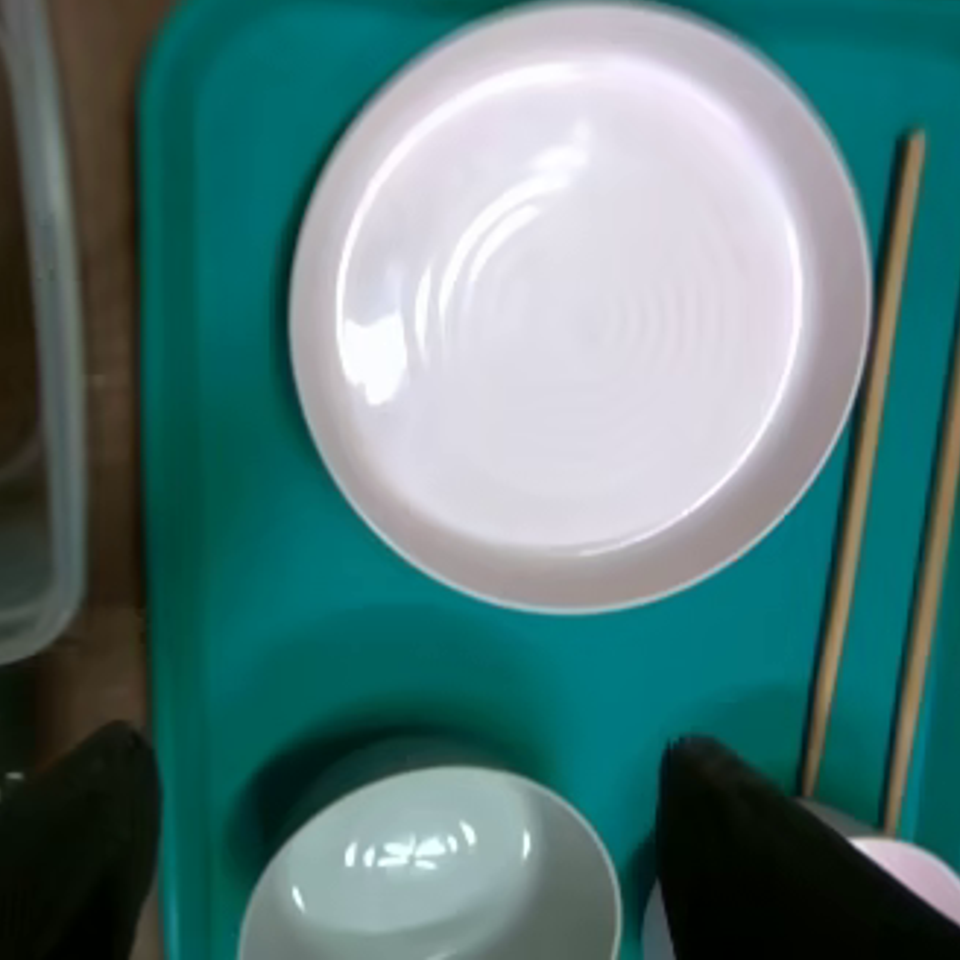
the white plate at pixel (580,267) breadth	19 centimetres
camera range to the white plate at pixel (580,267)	31 centimetres
